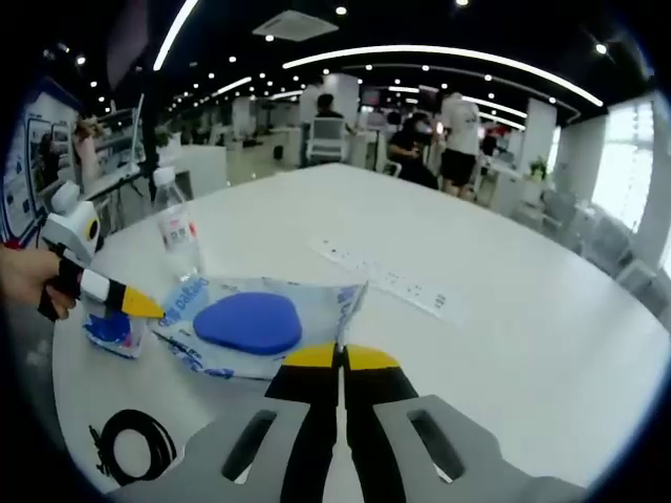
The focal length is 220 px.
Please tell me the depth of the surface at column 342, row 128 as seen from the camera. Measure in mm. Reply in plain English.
I'd estimate 2516 millimetres.
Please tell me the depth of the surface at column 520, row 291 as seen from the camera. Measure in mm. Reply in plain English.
I'd estimate 309 millimetres.
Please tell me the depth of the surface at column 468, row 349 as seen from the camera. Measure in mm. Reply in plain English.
I'd estimate 222 millimetres.
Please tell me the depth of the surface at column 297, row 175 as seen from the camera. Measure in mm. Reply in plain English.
I'd estimate 812 millimetres.
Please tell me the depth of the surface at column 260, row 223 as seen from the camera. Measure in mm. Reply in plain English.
I'd estimate 464 millimetres.
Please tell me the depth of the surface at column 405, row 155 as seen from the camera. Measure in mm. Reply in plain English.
I'd estimate 2077 millimetres.
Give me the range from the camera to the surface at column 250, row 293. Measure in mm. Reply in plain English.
Roughly 204 millimetres.
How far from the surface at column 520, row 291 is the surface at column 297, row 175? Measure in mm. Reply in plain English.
Looks like 796 millimetres.
